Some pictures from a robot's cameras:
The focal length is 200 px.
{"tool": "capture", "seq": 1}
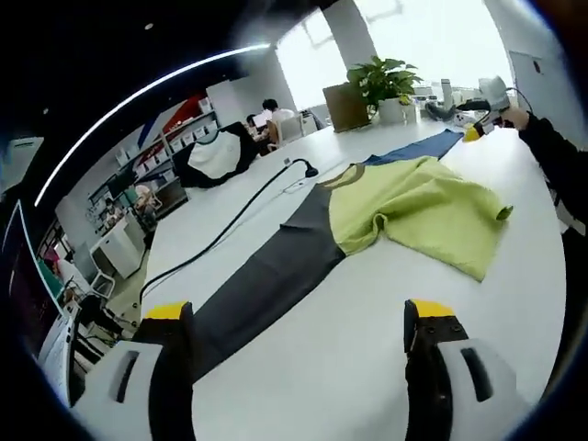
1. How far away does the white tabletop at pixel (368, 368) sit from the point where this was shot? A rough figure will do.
0.12 m.
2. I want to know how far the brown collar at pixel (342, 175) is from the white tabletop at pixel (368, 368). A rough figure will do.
0.39 m.
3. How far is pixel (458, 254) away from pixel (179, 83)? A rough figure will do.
5.22 m.
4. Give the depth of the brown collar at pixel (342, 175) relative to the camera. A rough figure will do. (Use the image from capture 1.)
0.44 m.
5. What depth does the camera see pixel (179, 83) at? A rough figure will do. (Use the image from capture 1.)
3.00 m.
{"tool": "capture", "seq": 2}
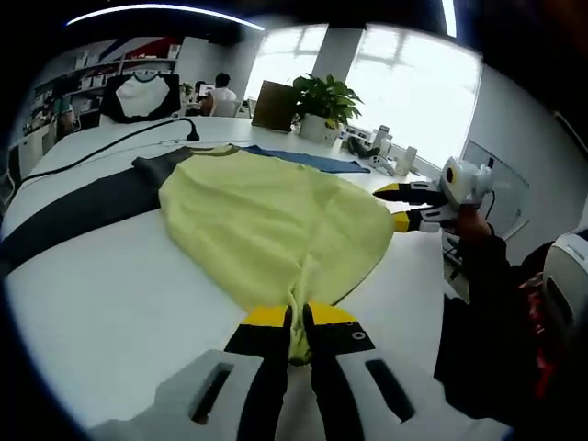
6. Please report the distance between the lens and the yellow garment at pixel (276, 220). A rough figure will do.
0.21 m.
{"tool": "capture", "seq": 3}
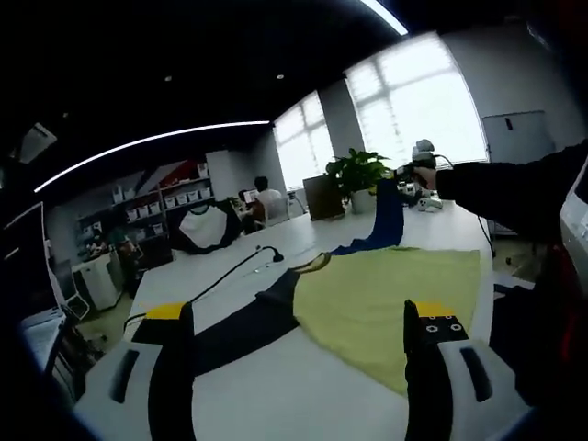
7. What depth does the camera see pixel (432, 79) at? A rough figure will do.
1.48 m.
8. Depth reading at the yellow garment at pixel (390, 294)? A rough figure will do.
0.30 m.
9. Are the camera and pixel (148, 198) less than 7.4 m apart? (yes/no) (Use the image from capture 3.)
Yes.
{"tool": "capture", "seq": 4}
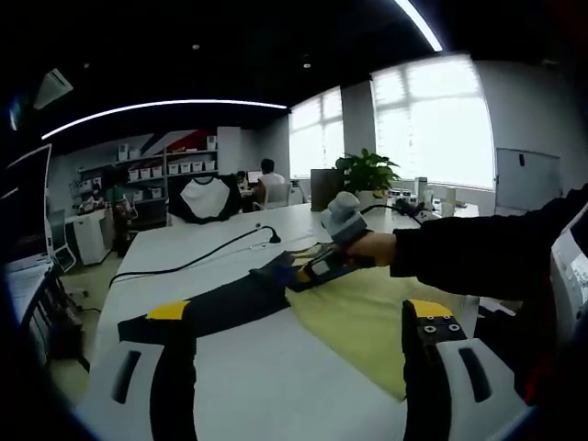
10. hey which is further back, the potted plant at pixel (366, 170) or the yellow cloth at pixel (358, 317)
The potted plant.
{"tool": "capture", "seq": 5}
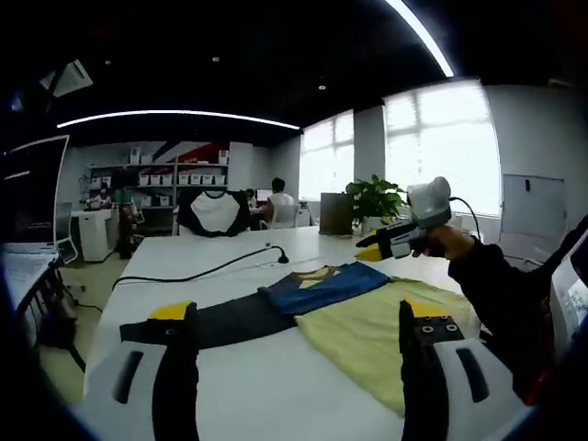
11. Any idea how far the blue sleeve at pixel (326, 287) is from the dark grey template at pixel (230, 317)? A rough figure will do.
0.24 m.
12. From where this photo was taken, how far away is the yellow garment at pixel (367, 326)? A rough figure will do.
0.29 m.
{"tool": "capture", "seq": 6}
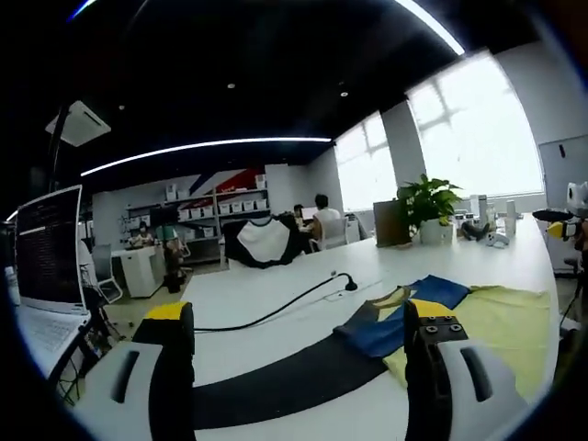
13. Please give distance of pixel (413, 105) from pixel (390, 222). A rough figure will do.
2.45 m.
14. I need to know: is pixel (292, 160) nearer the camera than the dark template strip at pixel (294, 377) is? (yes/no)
No.
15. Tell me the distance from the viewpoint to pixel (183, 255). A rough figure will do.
3.64 m.
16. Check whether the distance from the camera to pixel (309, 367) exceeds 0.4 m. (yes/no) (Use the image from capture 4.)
No.
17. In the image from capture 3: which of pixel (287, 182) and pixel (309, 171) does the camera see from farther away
Pixel (287, 182).
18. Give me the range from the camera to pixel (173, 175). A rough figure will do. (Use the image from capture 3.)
4.36 m.
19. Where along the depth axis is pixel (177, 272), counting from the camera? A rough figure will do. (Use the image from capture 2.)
0.12 m.
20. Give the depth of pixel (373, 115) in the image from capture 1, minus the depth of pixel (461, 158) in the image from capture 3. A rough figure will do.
-0.67 m.
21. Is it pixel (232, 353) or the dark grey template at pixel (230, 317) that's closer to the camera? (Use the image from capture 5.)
Pixel (232, 353).
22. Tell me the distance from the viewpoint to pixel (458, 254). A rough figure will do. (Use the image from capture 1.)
0.16 m.
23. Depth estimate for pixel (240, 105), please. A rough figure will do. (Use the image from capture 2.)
2.33 m.
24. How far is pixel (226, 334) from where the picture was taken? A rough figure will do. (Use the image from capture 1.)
0.19 m.
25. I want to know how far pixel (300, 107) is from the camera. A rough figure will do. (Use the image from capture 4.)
3.91 m.
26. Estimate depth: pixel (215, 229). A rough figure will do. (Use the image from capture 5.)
1.02 m.
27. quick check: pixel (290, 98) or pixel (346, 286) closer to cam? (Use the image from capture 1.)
Pixel (346, 286).
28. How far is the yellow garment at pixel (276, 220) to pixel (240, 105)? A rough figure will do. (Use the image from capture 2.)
2.80 m.
